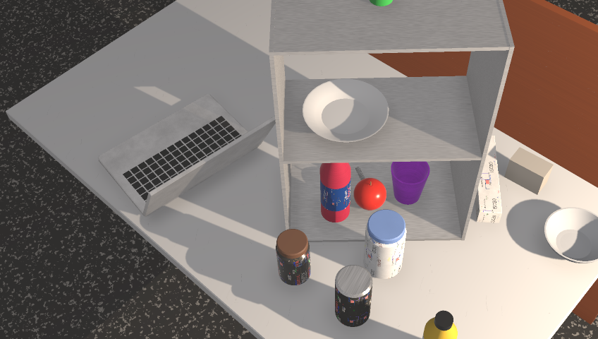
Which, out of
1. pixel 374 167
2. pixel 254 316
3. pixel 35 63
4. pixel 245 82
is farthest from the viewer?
pixel 35 63

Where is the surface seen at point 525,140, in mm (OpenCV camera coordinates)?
(571, -72, 1838)

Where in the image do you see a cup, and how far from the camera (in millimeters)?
(410, 176), 1526 millimeters

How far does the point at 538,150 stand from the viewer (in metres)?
1.825

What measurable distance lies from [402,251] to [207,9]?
0.926 metres

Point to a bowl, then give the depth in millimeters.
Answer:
(573, 234), 1456 millimeters

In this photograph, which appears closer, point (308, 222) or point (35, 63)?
point (308, 222)

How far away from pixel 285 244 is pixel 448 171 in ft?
1.415

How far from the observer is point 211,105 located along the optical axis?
170.3 centimetres

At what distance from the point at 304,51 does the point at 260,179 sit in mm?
554

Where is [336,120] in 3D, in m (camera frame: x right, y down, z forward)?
(0.068, -0.089, 1.318)

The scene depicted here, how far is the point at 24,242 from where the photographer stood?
2.366m

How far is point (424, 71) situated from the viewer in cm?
195.1

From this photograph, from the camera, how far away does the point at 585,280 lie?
1.396 metres

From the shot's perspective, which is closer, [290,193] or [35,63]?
[290,193]

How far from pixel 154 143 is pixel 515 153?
30.96 inches

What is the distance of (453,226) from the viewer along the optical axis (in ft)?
4.845

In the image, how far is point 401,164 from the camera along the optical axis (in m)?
1.500

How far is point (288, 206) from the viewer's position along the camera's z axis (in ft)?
4.728
